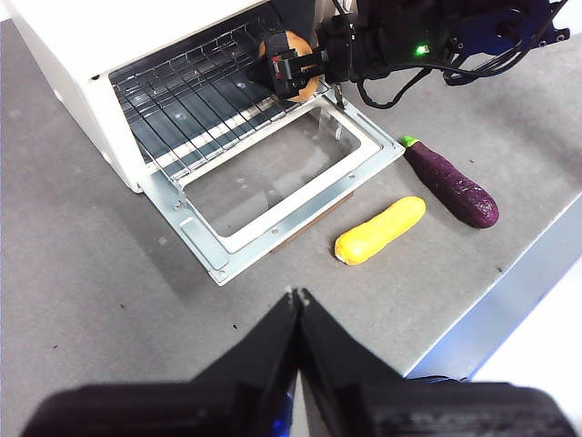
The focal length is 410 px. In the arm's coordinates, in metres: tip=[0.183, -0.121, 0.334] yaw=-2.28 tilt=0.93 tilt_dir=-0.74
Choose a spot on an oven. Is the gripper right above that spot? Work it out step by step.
Oven: at (74, 64)
Going straight down, the gripper lands at: (287, 433)
Gap right in the picture ≈ -0.180 m
Gap up in the picture ≈ 0.251 m
Picture right, in the arm's axes = (cos(yaw), sin(yaw)) = (cos(-2.28), sin(-2.28)) = (-0.651, -0.759)
Picture up, in the arm's axes = (-sin(yaw), cos(yaw)) = (0.759, -0.651)
Move = gap right · picture right + gap up · picture up = -0.180 · (-0.651, -0.759) + 0.251 · (0.759, -0.651) = (0.308, -0.027) m
Target = tip + move = (0.183, -0.121) + (0.308, -0.027) = (0.491, -0.148) m
Length of the move = √(0.308² + (-0.027)²) = 0.309 m
Lined up (within 0.02 m)? 0.309 ≥ 0.02, so no
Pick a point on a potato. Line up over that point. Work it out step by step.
Potato: at (298, 46)
Going straight down, the gripper lands at: (287, 433)
Gap right in the picture ≈ 0.008 m
Gap up in the picture ≈ 0.388 m
Picture right, in the arm's axes = (cos(yaw), sin(yaw)) = (cos(-2.28), sin(-2.28)) = (-0.651, -0.759)
Picture up, in the arm's axes = (-sin(yaw), cos(yaw)) = (0.759, -0.651)
Move = gap right · picture right + gap up · picture up = 0.008 · (-0.651, -0.759) + 0.388 · (0.759, -0.651) = (0.289, -0.259) m
Target = tip + move = (0.183, -0.121) + (0.289, -0.259) = (0.472, -0.380) m
Length of the move = √(0.289² + (-0.259)²) = 0.388 m
Lined up before the move (within 0.02 m)? 0.388 ≥ 0.02, so no
